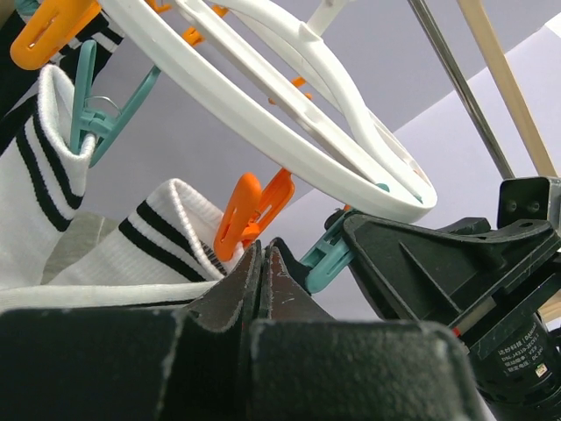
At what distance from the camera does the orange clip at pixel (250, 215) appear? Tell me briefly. I'd estimate 17.8 centimetres.
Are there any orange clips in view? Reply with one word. Yes
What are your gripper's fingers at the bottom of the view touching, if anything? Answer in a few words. White fabric with black stripes
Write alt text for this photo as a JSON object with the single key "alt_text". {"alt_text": "Close-up of a white plastic hanging rack with orange and teal clips, striped white fabric below it and a black robot gripper on the right."}
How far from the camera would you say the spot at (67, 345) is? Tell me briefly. I'd say 3.2 centimetres.
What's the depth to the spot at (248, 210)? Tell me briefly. Estimated at 17.6 centimetres.
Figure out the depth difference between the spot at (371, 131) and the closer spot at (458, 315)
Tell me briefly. By about 9.9 centimetres.
